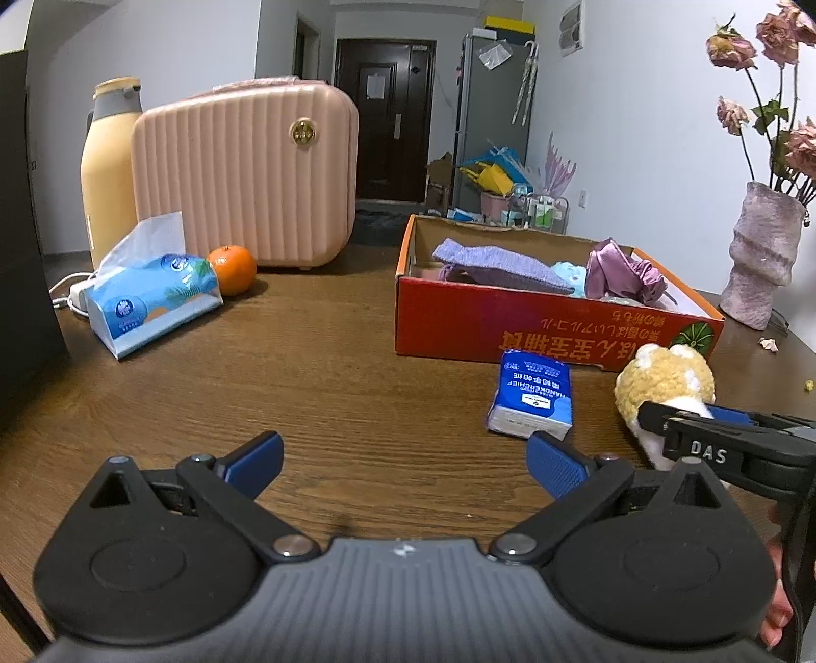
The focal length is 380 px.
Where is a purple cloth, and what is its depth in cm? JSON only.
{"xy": [491, 265], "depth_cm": 33.5}
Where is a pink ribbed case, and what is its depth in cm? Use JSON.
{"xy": [219, 157], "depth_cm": 37.9}
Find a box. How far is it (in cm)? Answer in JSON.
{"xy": [443, 321], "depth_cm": 30.1}
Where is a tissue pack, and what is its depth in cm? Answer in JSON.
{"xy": [148, 298], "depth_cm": 29.2}
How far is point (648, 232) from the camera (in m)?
1.111
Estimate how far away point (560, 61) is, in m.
1.763
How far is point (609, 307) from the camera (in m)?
0.281
